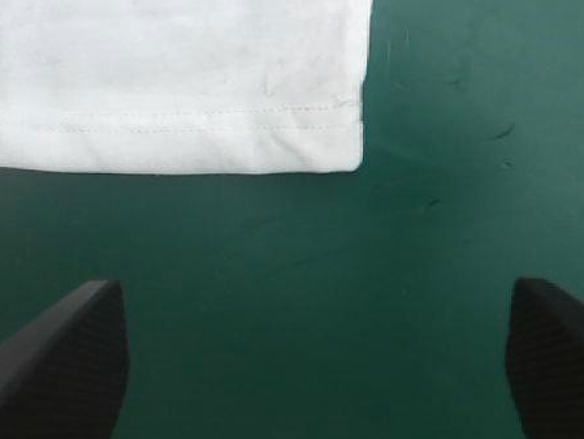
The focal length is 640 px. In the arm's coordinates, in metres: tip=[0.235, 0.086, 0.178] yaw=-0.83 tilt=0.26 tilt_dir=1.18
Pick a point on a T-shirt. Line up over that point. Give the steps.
T-shirt: pixel (125, 3)
Going straight down, the gripper lands at: (341, 214)
Gap right in the picture ~ -0.075 m
Gap up in the picture ~ 0.070 m
Picture right, in the arm's axes = (cos(yaw), sin(yaw)) = (cos(-0.83), sin(-0.83)) = (0.675, -0.738)
Picture up, in the arm's axes = (-sin(yaw), cos(yaw)) = (0.738, 0.675)
Move = gap right * picture right + gap up * picture up = -0.075 * (0.675, -0.738) + 0.070 * (0.738, 0.675) = (0.001, 0.103) m
Goal = tip + move = (0.235, 0.086) + (0.001, 0.103) = (0.236, 0.189) m
Distance to move = sqrt(0.001**2 + 0.103**2) = 0.103 m
Lined up before moving (within 0.02 m)? 0.103 >= 0.02, so no
